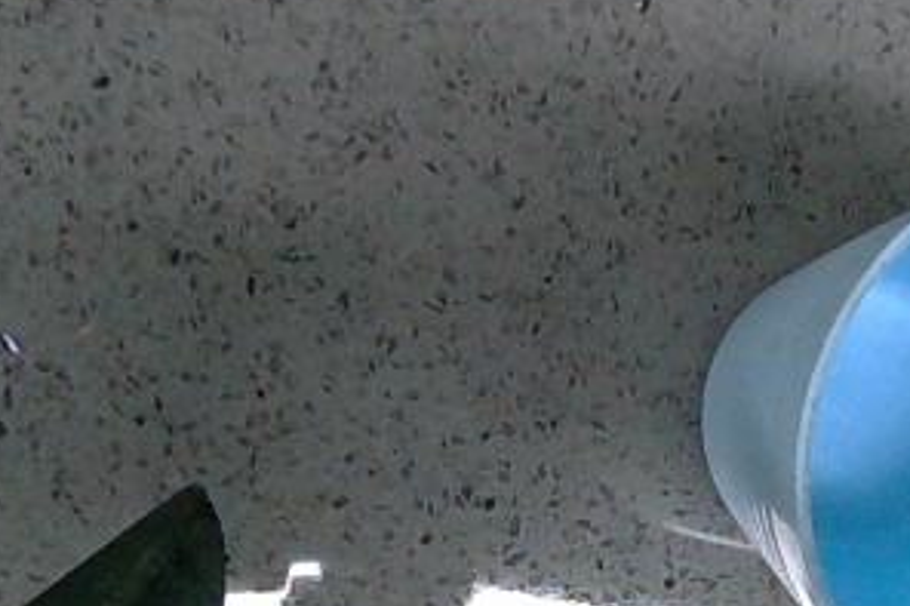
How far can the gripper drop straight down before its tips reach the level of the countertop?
approx. 118 mm
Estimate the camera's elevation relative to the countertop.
approx. 216 mm
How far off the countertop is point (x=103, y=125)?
approx. 0 mm
